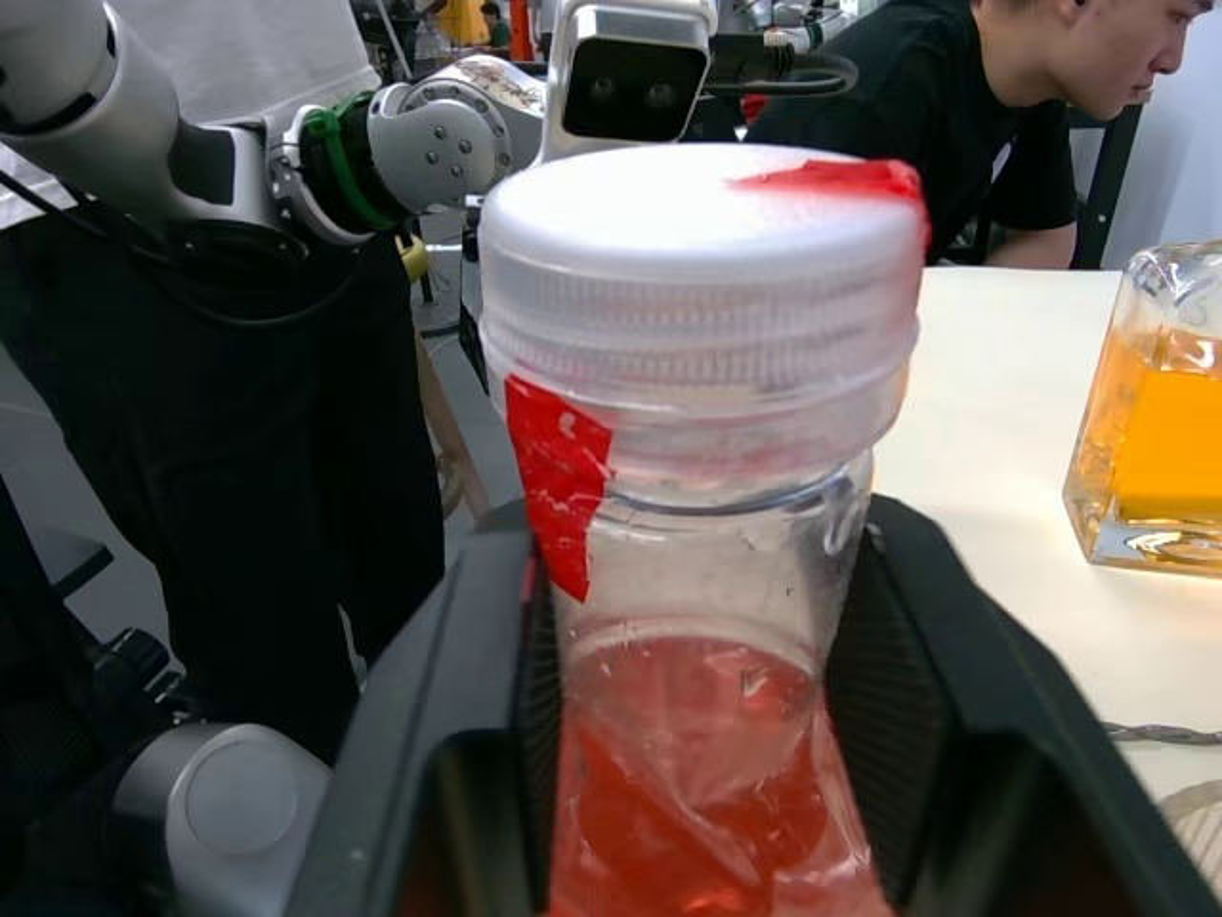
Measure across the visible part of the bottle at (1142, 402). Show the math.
Physical size ~ 12.5 cm
Endpoints: (1142, 253), (1142, 566)
Size in pixels = 566 - 253 = 313 px
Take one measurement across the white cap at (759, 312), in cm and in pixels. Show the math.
Physical size ~ 3.5 cm
Endpoints: (484, 312), (913, 312)
Size in pixels = 913 - 484 = 429 px
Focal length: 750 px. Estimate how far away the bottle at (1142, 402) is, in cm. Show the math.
Distance = focal length * physical size / size in pixels = 750 * 12.5 / 313 = 30.0 cm
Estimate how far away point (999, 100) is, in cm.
90.4
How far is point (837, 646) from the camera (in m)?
0.078
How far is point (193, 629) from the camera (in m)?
0.680
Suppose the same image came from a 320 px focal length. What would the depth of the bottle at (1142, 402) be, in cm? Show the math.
Distance = focal length * physical size / size in pixels = 320 * 12.5 / 313 = 12.8 cm
